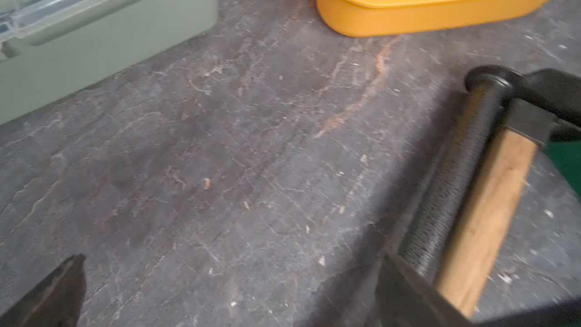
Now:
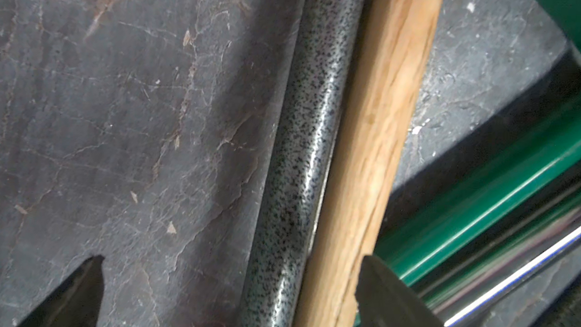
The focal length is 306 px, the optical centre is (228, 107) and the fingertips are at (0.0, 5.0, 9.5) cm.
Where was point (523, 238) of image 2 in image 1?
out of view
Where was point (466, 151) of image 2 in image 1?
[550, 318]
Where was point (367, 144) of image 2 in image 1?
[469, 244]
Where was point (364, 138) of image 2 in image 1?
[468, 240]
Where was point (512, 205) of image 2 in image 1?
out of view
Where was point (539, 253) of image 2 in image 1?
out of view
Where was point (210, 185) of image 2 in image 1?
[354, 245]
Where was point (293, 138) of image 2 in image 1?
[425, 218]
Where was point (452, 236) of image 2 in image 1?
out of view
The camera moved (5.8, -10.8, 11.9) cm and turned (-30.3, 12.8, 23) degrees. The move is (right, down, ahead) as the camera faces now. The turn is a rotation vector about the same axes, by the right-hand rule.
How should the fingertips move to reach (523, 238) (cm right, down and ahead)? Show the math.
Match in image 1: out of view, so can't triangulate
Depth ~ 15.5 cm
Right of the camera ~ 15.0 cm
Down from the camera ~ 6.3 cm
From the fingertips = (right, down, depth) - fingertips = (15.0, 6.3, 15.5) - (0.0, 5.0, 9.5) = (15.0, 1.3, 6.0) cm
If I closed now, would that point be between the fingertips? no
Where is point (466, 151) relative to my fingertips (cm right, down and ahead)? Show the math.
Match in image 1: (550, 318)
Lens distortion: small, but non-square pixels can throw off triangulation
Depth ~ 16.8 cm
Right of the camera = (x - centre x) * depth / focal length = (466 - 228) * 16.8 / 306 = 13.1 cm
Down from the camera = (y - centre y) * depth / focal length = (151 - 107) * 16.8 / 306 = 2.4 cm
From the fingertips = (right, down, depth) - fingertips = (13.1, 2.4, 16.8) - (0.0, 5.0, 9.5) = (13.1, -2.6, 7.3) cm
If I closed now, would that point be between the fingertips? no
